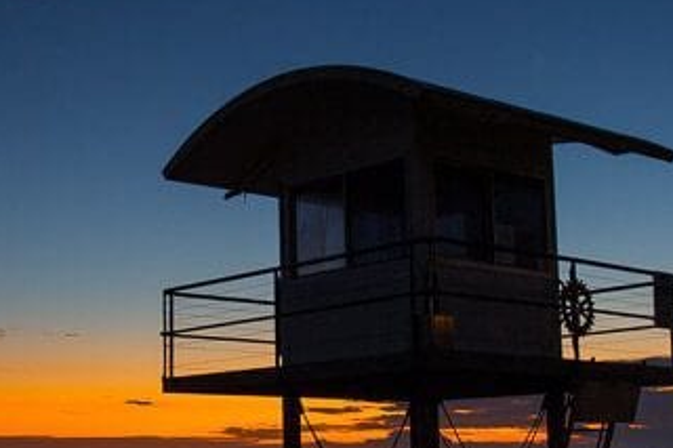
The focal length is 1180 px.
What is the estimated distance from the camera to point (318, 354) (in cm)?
1736

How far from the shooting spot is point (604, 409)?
16.7 meters

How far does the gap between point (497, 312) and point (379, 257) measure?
182 centimetres

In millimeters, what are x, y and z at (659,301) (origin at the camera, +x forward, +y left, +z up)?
(17823, -4644, -1149)

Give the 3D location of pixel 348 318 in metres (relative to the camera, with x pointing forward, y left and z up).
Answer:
(17.08, -0.16, -1.36)

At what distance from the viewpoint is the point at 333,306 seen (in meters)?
17.0

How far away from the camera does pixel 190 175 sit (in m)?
19.3

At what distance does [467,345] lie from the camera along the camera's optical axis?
16488mm

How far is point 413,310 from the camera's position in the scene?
15.4 meters

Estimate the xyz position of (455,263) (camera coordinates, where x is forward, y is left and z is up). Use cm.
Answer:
(1640, -159, -55)

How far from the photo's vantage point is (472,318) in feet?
54.5

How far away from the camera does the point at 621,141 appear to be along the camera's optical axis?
18425mm

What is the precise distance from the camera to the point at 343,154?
17873mm

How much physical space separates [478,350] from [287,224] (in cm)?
385
